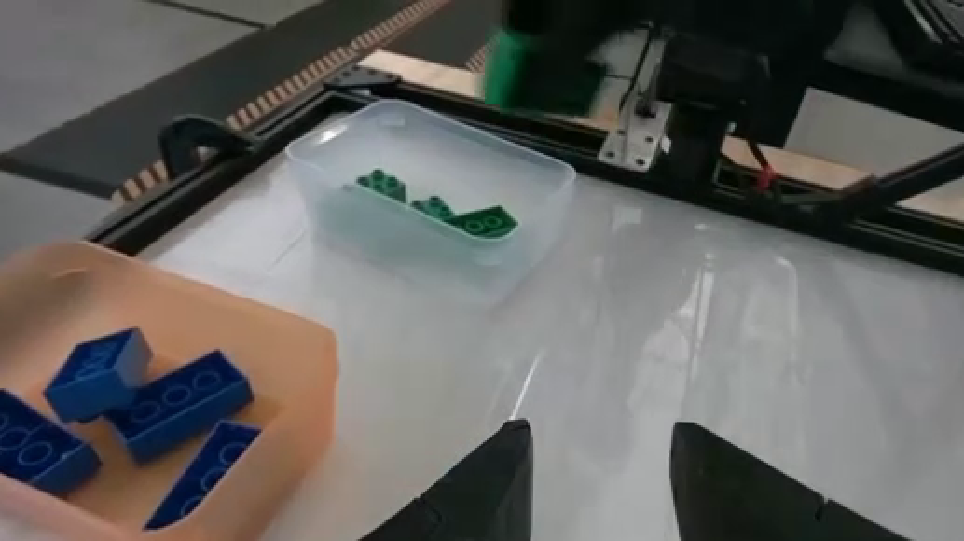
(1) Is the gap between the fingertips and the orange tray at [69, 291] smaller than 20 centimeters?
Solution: Nope
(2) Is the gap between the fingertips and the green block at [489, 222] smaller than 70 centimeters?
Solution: Yep
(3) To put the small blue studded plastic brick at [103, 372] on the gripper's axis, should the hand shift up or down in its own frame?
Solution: Down
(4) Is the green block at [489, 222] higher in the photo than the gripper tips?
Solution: Yep
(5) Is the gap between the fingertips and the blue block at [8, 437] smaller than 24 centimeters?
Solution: Nope
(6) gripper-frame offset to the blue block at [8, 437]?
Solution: Left: 27.3 centimeters / down: 8.7 centimeters / forward: 15.9 centimeters
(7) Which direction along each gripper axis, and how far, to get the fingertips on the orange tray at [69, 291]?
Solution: Left: 28.7 centimeters / down: 3.5 centimeters / forward: 23.5 centimeters
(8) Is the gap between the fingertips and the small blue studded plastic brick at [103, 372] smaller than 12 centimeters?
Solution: Nope
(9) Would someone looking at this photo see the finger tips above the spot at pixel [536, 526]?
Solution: Yep
